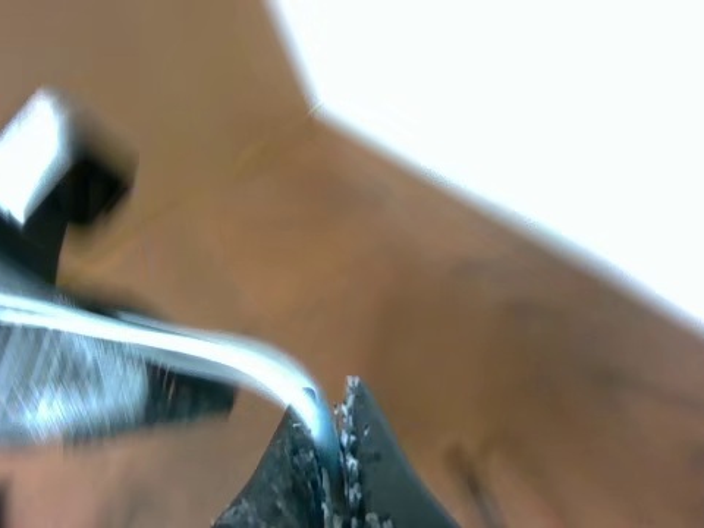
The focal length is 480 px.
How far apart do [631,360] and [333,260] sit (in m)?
0.38

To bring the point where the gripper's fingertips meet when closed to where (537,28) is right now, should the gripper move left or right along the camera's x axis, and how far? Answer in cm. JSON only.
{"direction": "right", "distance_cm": 16.0}

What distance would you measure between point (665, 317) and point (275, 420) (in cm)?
42.1

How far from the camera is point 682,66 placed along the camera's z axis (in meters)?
0.33

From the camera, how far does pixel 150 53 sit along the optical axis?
0.78 metres

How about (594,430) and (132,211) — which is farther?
(132,211)

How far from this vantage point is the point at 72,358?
14.0 centimetres

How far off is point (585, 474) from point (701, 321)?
0.592ft

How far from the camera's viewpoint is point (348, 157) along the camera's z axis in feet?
2.74

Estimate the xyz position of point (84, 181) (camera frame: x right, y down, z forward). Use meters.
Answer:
(-0.114, -0.035, 0.195)

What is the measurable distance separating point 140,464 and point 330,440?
59.2 centimetres

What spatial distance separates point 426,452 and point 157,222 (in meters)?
0.67

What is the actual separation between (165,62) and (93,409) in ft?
2.67

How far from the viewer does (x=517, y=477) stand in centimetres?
43.5

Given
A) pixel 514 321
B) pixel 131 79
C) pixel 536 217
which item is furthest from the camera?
pixel 131 79

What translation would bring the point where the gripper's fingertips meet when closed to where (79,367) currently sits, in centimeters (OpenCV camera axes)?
(-7.7, -0.3, 4.5)

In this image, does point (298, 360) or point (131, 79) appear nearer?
point (298, 360)

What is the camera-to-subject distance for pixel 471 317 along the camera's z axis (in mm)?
555

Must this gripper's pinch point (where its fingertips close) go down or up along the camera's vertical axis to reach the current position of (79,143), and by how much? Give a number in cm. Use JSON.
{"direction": "up", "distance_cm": 8.4}

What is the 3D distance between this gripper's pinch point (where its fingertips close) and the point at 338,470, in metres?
0.03

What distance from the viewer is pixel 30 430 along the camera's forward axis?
13.5 cm

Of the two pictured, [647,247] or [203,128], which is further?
[203,128]

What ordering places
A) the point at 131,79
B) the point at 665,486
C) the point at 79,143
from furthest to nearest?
the point at 131,79 → the point at 665,486 → the point at 79,143

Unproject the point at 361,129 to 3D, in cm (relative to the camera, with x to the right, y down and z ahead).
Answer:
(1.6, -24.0, 85.3)

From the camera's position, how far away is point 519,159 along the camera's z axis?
1.733ft

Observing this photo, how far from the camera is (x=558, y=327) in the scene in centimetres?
51.5

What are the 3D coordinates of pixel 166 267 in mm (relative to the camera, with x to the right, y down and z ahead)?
(-318, 6, 795)
